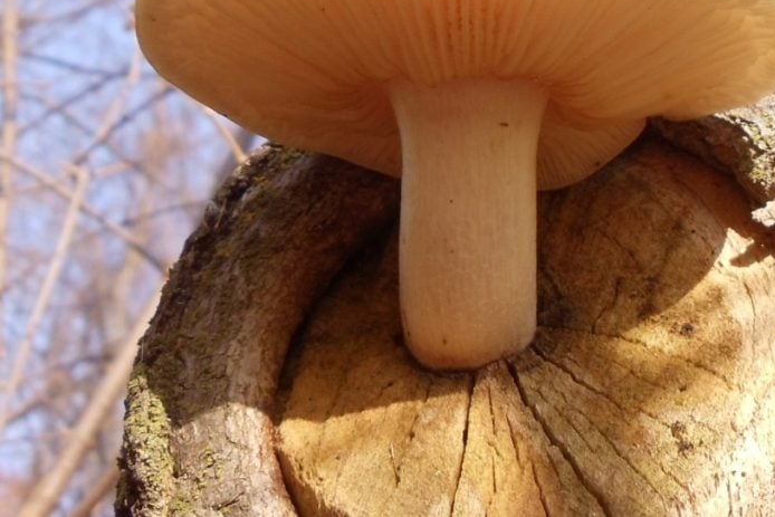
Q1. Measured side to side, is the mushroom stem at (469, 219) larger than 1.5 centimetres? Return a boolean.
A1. true

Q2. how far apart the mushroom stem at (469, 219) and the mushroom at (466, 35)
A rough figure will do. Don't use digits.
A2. four centimetres

